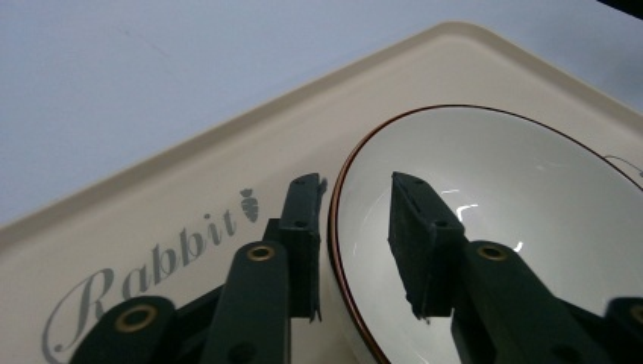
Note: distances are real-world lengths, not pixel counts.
Operator: How far is pixel (434, 246) away from pixel (231, 231)?
Robot: Around 11.1 centimeters
Operator: How far from the camera would you say pixel (525, 217) is?
Robot: Around 14.0 centimeters
Operator: Depth check: is pixel (281, 235) in front of pixel (182, 235) from the camera's point of view? Reply YES or NO.
Robot: YES
